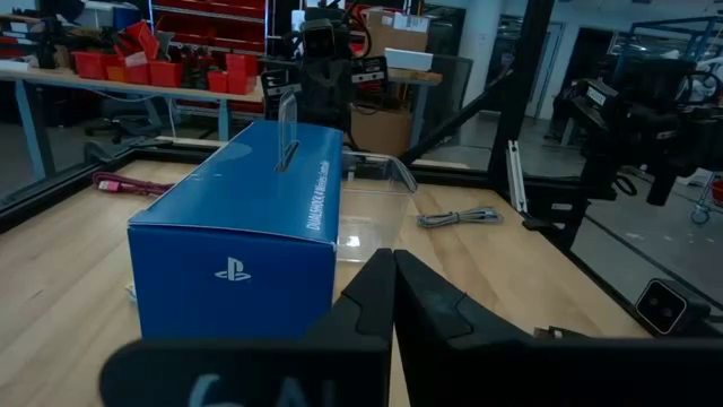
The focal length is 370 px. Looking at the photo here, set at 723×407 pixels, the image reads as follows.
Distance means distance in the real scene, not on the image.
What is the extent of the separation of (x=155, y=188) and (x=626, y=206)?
418.4 cm

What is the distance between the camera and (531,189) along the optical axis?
778mm

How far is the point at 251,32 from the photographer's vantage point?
403.8 cm

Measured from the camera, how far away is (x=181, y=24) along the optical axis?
392.3cm

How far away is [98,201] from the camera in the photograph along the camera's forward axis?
0.53 metres

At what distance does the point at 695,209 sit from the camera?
3416mm

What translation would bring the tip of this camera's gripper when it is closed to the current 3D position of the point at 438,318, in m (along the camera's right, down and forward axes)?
(0.004, 0.001, -0.043)

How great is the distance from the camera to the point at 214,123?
444.2 centimetres

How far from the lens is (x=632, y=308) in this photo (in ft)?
1.39

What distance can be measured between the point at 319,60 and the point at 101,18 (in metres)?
4.39

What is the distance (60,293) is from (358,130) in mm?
2071

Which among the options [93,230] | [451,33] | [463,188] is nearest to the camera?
[93,230]

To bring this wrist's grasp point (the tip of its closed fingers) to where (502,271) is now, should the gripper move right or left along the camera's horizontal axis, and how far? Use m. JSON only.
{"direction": "right", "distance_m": 0.171}

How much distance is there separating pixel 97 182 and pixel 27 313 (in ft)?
1.01

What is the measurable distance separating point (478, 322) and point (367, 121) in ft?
7.60

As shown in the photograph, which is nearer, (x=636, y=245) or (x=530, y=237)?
(x=530, y=237)

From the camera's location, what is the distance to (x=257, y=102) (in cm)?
205.0

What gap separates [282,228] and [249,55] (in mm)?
2270

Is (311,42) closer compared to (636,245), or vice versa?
(311,42)

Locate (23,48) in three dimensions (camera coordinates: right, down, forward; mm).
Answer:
(-2056, -958, 2188)

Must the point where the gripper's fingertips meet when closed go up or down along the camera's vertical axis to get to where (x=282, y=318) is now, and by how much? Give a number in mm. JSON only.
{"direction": "down", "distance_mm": 20}

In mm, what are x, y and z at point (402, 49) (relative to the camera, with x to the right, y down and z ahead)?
(260, -1058, 2447)

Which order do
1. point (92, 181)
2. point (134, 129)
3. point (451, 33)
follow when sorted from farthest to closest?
point (451, 33) > point (134, 129) > point (92, 181)

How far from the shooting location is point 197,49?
2084 millimetres

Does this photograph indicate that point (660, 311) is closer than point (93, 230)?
Yes

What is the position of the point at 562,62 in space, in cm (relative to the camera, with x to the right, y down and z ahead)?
(280.3, -204.0, 513.2)

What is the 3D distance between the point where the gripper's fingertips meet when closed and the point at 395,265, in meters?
0.02
